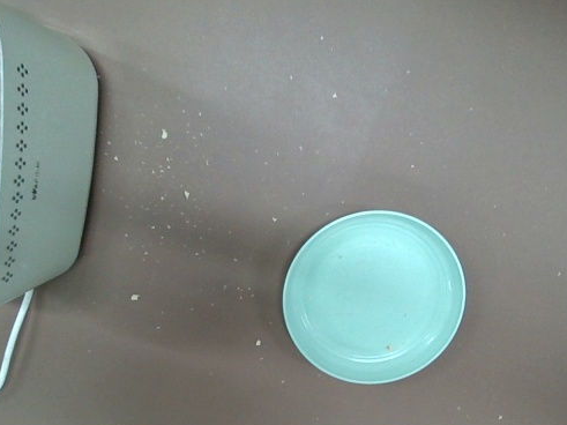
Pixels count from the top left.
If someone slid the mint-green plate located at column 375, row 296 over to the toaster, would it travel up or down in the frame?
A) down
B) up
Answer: B
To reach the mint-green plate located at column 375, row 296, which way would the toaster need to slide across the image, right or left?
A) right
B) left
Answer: A
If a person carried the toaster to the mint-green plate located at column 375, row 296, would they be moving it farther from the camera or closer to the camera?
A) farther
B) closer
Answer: A
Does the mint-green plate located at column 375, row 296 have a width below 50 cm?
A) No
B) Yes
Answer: B
